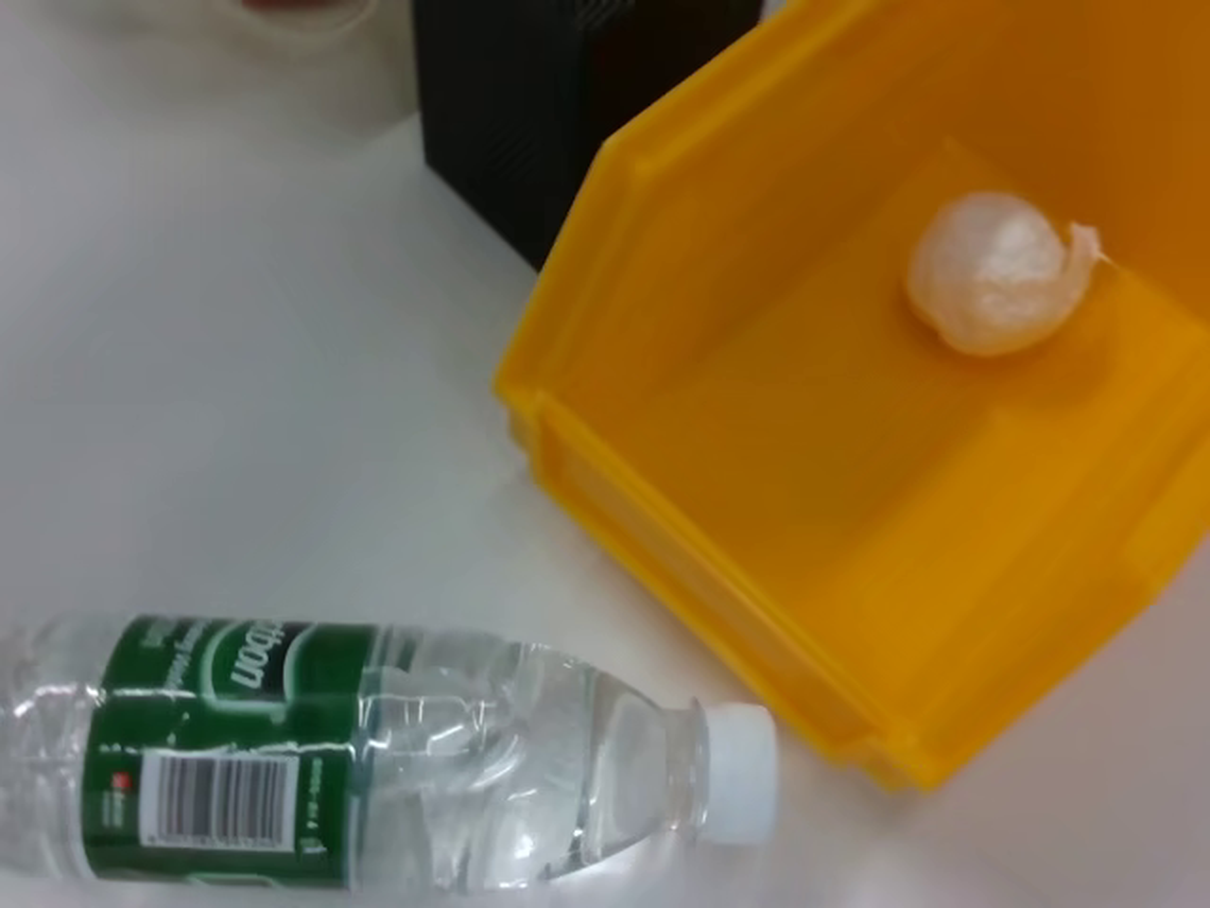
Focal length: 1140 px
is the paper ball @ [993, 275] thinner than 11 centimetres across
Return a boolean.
true

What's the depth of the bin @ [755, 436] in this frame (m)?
0.350 metres

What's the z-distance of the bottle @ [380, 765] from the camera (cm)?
25.3 centimetres

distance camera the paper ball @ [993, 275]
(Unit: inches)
13.2 inches

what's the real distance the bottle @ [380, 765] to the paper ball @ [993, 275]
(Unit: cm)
21.8 centimetres

